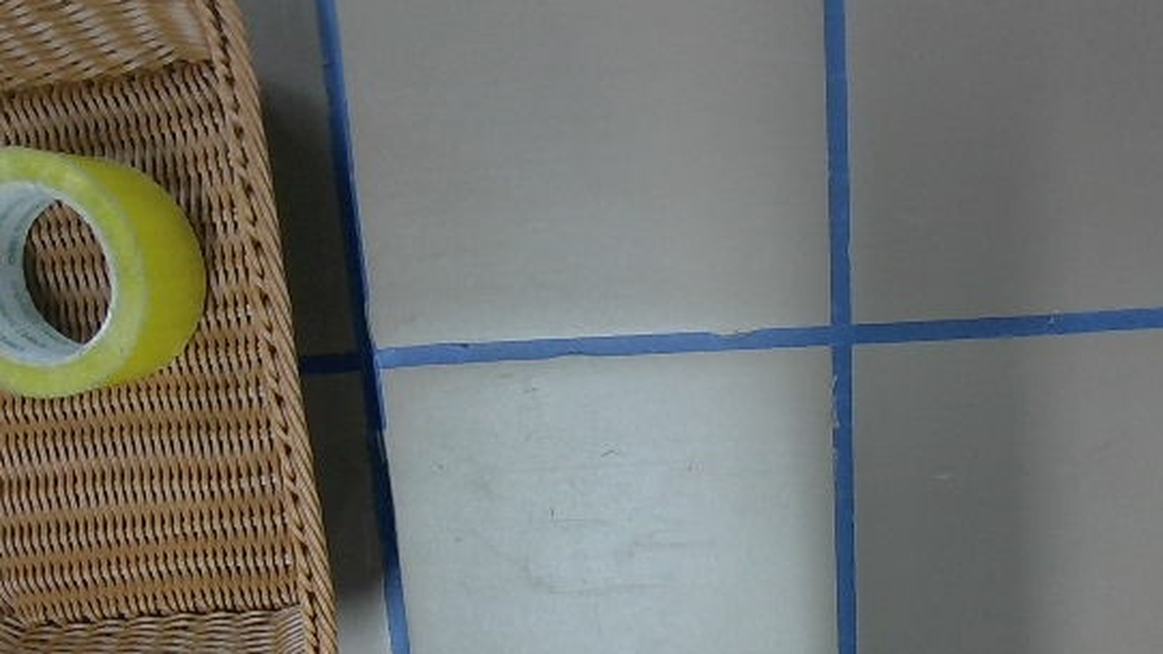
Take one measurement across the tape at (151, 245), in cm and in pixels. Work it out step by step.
True size ≈ 10.0 cm
Edge pixels: (102, 161), (102, 384)
Size in pixels = 384 − 161 = 223 px
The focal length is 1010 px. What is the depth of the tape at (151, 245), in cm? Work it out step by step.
Distance from the camera = focal length × true size / size in pixels = 1010 × 10.0 / 223 = 45.3 cm
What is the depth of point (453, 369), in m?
0.509
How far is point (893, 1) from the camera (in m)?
0.459
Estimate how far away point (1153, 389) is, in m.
0.490
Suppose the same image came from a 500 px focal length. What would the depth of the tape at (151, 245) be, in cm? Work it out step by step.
Distance from the camera = focal length × true size / size in pixels = 500 × 10.0 / 223 = 22.4 cm
